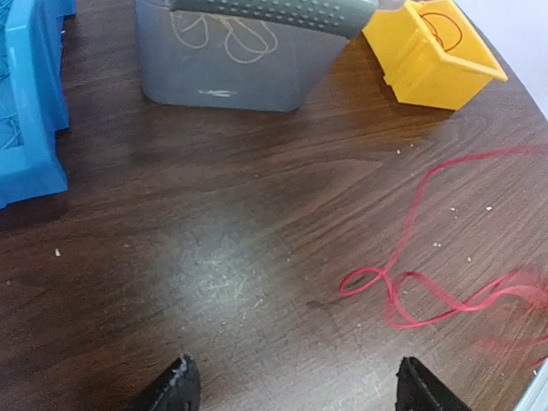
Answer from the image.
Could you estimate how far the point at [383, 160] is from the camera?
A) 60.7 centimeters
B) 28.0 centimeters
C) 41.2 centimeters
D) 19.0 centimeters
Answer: B) 28.0 centimeters
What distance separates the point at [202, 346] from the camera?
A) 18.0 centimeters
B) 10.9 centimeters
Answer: A) 18.0 centimeters
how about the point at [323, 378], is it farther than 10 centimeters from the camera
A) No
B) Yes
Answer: B) Yes
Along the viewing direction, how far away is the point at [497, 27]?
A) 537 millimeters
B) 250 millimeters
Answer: A) 537 millimeters
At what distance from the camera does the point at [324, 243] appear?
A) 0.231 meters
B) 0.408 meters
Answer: A) 0.231 meters
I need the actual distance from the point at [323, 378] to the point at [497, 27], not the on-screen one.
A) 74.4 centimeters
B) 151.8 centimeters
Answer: A) 74.4 centimeters
